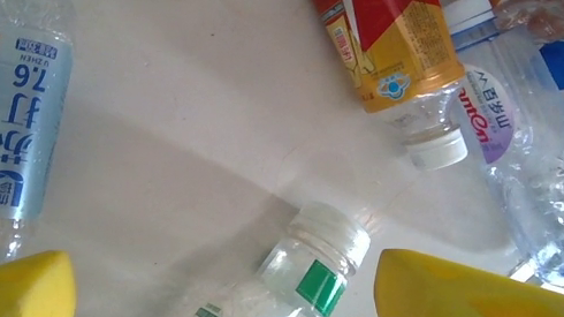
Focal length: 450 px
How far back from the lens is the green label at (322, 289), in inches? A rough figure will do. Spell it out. Eight inches
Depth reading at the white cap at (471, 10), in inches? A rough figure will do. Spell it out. Eleven inches
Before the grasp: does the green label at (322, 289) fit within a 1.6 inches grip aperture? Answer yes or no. Yes
